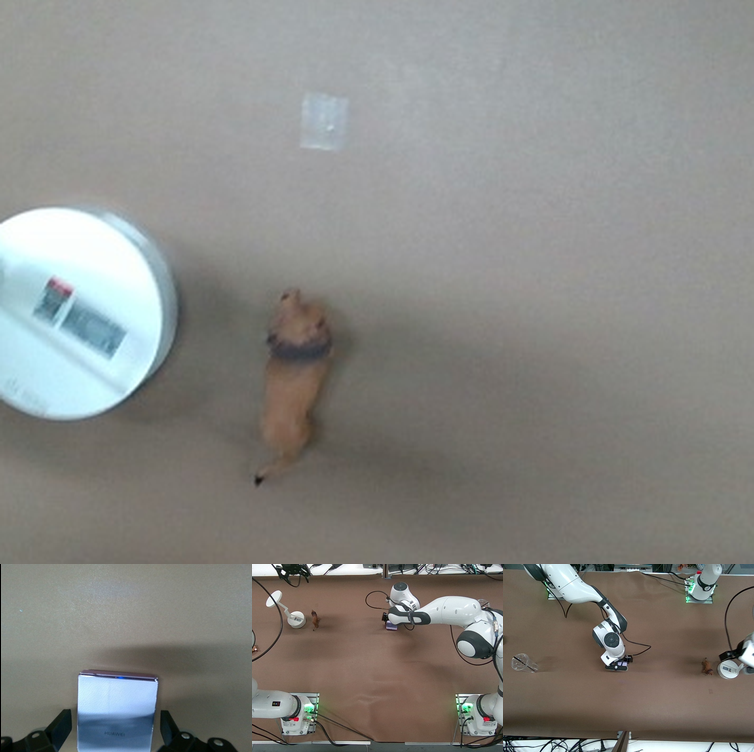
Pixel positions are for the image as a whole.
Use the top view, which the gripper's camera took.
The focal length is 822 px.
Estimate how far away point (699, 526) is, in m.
0.477
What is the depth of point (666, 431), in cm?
47.0
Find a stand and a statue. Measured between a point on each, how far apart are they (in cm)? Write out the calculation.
Stand: at (66, 309), depth ≈ 46.0 cm
Statue: at (292, 390), depth ≈ 42.5 cm
Difference in the image plane ≈ 13.5 cm
Depth difference = 46.0 - 42.5 = 3.5 cm
Total distance = √(difference in the image plane² + depth difference²) = √(13.5² + 3.5²) = 13.9 cm
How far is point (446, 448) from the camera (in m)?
0.481
